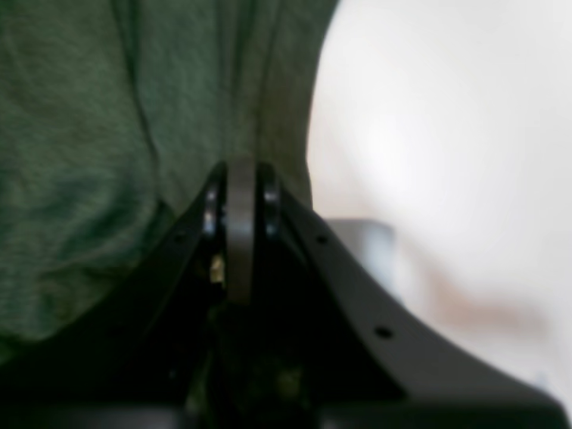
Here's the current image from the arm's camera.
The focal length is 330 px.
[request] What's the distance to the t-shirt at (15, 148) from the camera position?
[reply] 0.137 m.
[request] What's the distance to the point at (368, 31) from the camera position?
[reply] 0.121 m.
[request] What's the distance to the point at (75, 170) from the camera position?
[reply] 0.133 m.
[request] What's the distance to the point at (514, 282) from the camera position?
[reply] 0.131 m.
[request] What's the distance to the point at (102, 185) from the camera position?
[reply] 0.133 m.
